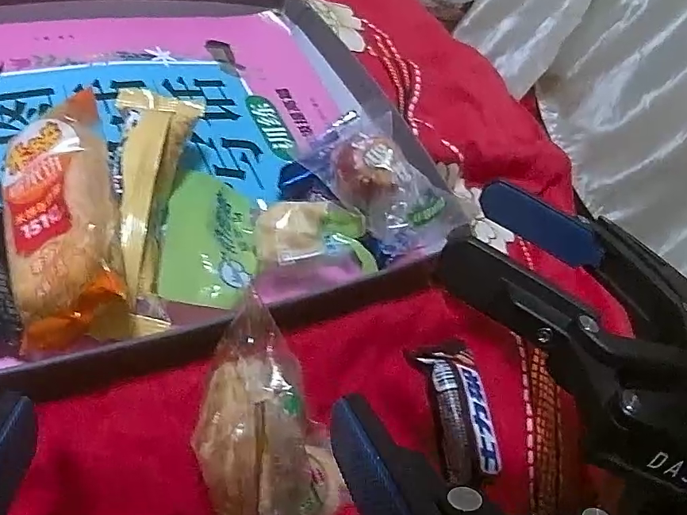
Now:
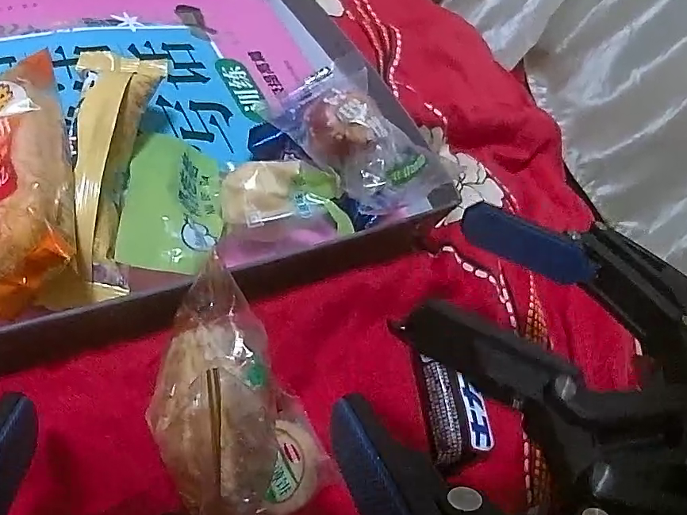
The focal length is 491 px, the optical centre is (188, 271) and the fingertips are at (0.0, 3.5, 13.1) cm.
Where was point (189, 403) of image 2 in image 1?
[232, 431]
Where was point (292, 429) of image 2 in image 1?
[317, 453]
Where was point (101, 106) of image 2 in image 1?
[145, 146]
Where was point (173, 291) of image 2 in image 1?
[214, 326]
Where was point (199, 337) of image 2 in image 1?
[239, 370]
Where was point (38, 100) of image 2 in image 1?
[86, 139]
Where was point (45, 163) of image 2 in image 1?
[95, 202]
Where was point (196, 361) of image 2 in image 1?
[237, 392]
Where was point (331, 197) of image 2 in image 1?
[357, 237]
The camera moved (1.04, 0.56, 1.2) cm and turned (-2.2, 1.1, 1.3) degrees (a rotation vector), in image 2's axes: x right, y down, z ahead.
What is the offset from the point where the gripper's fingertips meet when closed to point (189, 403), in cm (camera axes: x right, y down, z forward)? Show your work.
In image 1: (232, 431)
Lens distortion: too large to triangulate
Depth ≈ 12.2 cm
Right of the camera = (x - centre x) · depth / focal length = (189 - 188) · 12.2 / 491 = 0.0 cm
Down from the camera = (y - centre y) · depth / focal length = (403 - 271) · 12.2 / 491 = 3.3 cm
Offset = (right, down, depth) - fingertips = (0.0, 3.3, 12.2) - (0.0, 3.5, 13.1) = (0.0, -0.2, -0.9) cm
Between the fingers? yes
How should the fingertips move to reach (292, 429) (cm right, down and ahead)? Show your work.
In image 1: (317, 453)
Lens distortion: too large to triangulate
Depth ≈ 16.2 cm
Right of the camera ≈ 3.6 cm
Down from the camera ≈ 5.5 cm
Offset = (right, down, depth) - fingertips = (3.6, 5.5, 16.2) - (0.0, 3.5, 13.1) = (3.6, 2.0, 3.1) cm
Between the fingers? no
